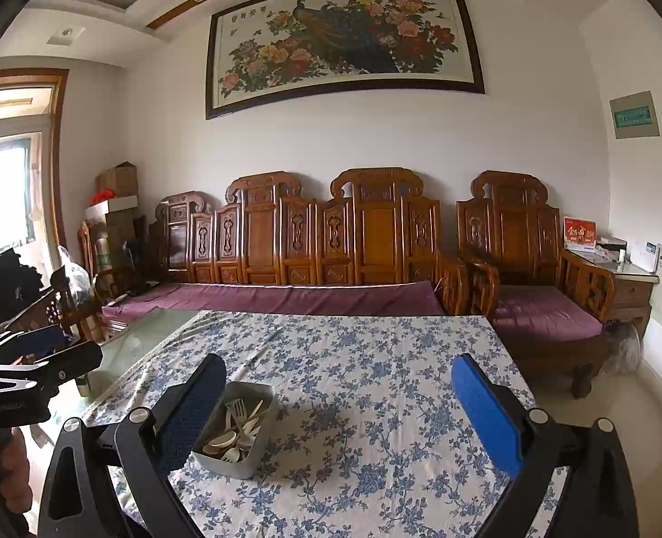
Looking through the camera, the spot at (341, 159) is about 1.53 m away.
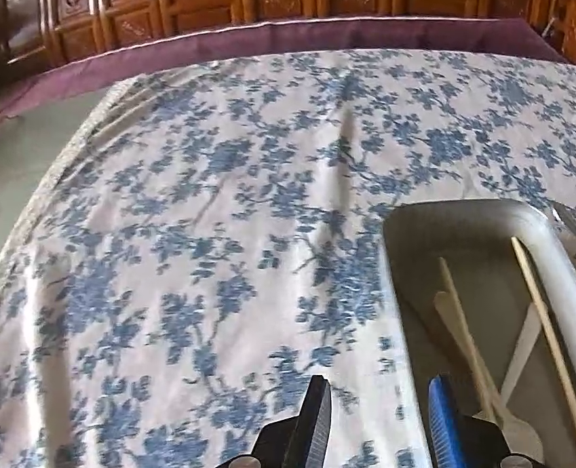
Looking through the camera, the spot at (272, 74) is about 0.57 m away.
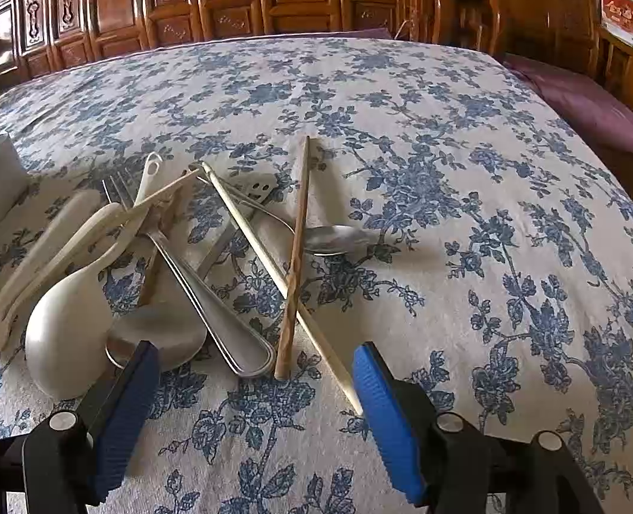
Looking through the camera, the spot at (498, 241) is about 0.20 m away.
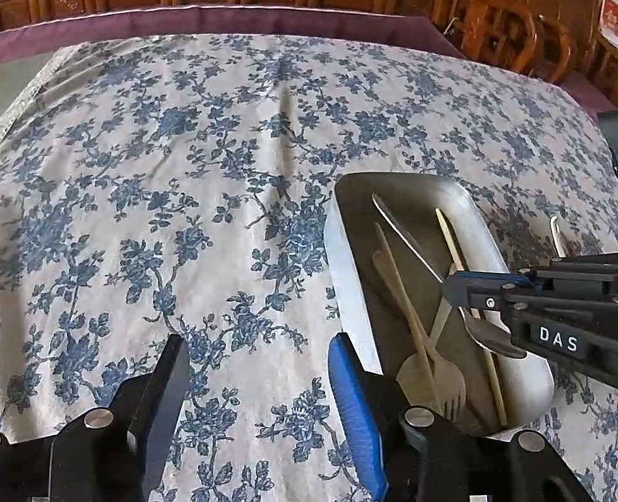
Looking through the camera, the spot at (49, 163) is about 0.34 m away.
